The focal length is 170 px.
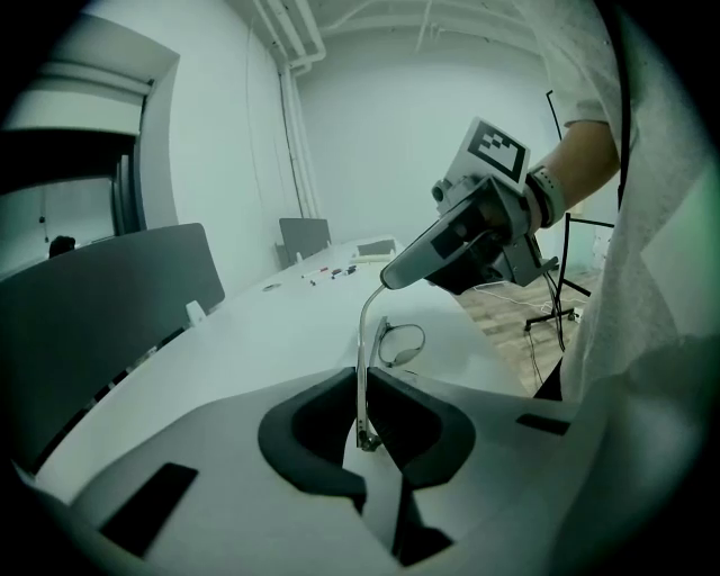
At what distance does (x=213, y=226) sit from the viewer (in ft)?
1.574

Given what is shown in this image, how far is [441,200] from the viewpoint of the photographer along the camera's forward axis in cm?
17.6

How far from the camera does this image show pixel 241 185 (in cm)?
63.6

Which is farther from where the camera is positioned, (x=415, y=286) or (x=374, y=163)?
(x=374, y=163)

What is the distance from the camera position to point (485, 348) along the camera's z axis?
153mm

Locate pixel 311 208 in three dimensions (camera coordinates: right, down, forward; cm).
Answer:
(-43.3, -67.8, 137.5)

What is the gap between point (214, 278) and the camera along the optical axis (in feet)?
1.325

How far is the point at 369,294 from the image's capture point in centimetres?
34.5

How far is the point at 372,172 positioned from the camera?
1.453 meters

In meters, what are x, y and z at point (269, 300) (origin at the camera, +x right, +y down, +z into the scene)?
(-0.239, 0.038, 0.414)

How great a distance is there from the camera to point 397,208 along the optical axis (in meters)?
1.567

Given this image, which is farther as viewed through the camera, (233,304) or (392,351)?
(233,304)

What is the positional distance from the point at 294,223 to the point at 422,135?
1552 millimetres

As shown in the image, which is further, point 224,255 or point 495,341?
point 495,341

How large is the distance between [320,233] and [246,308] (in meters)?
1.073

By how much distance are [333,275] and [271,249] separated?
56.3cm

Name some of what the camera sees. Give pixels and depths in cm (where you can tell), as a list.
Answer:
- lens (404, 344): 18.8 cm
- glasses (361, 370)

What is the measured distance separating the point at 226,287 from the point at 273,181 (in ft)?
2.666
